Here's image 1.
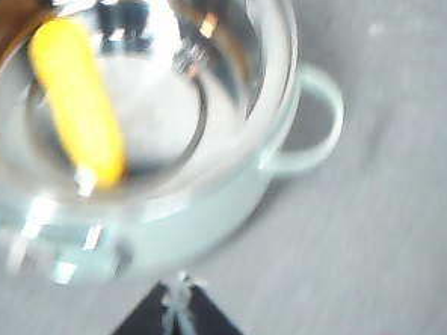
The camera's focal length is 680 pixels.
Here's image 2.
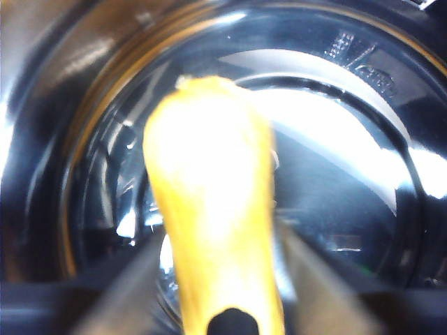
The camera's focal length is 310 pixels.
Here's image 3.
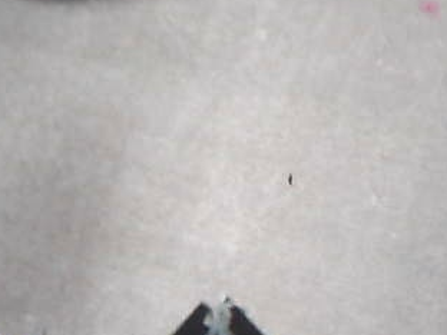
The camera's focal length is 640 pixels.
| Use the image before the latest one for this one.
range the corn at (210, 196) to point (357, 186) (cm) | 9.1 |
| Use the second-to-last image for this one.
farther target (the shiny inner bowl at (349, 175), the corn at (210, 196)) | shiny inner bowl |
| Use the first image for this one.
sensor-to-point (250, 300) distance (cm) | 49.4 |
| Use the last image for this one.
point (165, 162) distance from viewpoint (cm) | 37.8 |
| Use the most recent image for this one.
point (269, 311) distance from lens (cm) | 33.8 |
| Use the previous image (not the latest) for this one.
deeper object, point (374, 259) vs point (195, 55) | point (374, 259) |
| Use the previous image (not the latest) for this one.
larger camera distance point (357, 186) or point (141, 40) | point (357, 186) |
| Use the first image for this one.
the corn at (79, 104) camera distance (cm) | 45.4 |
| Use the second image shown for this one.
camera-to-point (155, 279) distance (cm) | 8.3 |
